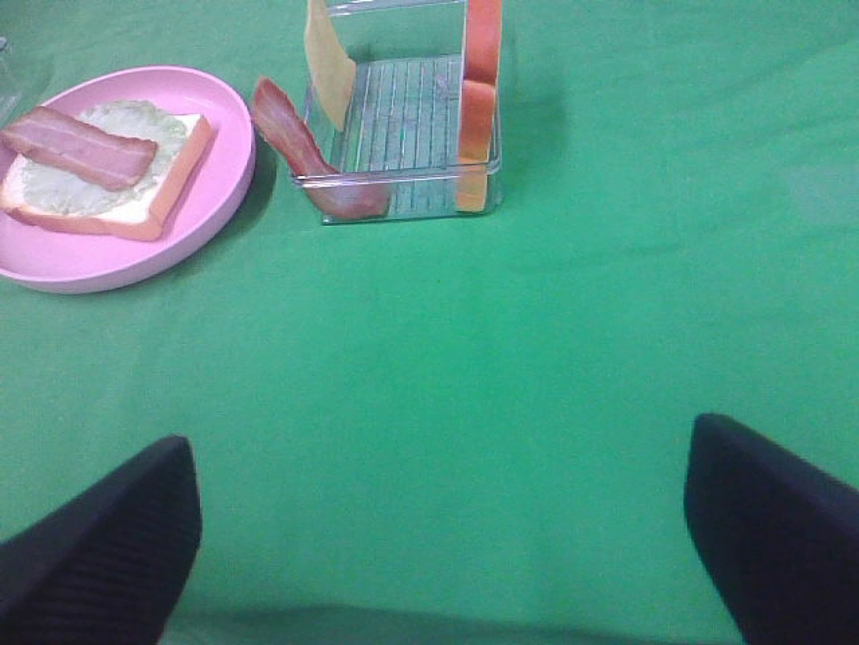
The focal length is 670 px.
For alignment with the plate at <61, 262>, the direction of travel is left.
Measured sideways from the fingers, the position of the bread slice at <138, 218> is 18 centimetres left.
